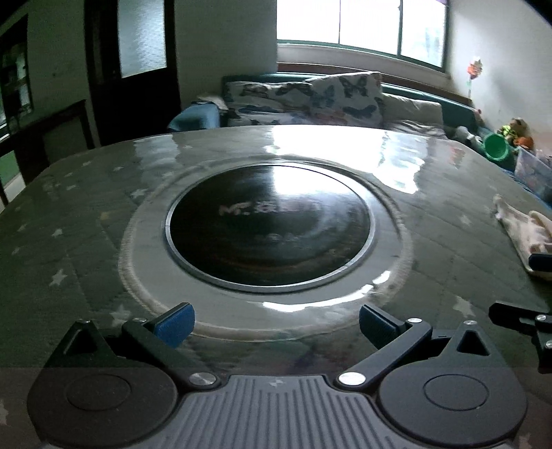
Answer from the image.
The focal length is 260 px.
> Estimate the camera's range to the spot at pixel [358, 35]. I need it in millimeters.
I'd estimate 1936 mm.
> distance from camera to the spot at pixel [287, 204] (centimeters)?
Around 29 cm.
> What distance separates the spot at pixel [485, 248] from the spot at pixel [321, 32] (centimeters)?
Just about 275 cm.
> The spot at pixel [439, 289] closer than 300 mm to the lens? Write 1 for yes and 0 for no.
1
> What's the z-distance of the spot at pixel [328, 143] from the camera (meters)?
It's about 0.45 m away.
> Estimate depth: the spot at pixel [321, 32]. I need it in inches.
Close to 76 in.
